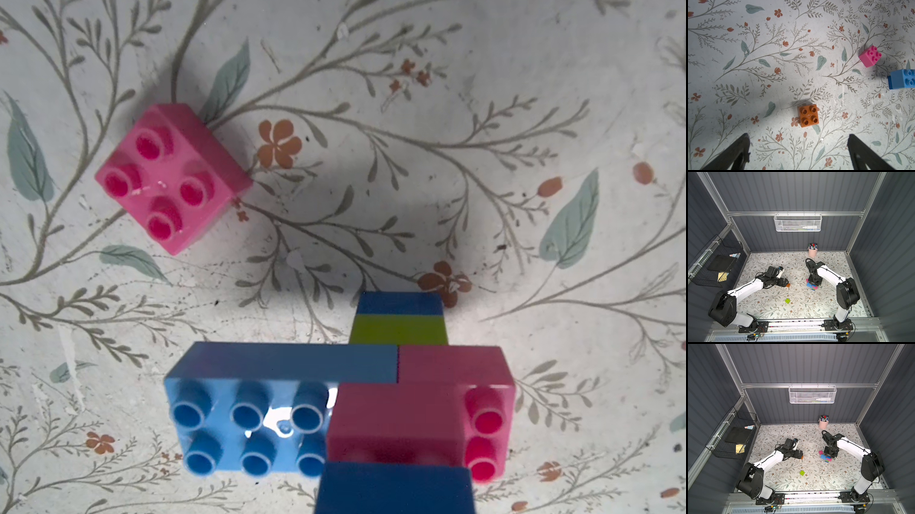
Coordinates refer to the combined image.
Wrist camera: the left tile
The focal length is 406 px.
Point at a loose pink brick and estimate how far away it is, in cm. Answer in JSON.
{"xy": [173, 176], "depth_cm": 12.6}
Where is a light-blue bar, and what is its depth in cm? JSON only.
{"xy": [243, 411], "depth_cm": 11.3}
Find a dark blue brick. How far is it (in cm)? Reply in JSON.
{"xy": [393, 511], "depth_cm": 7.9}
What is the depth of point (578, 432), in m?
0.185
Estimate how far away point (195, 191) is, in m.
0.127
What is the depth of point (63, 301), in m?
0.166
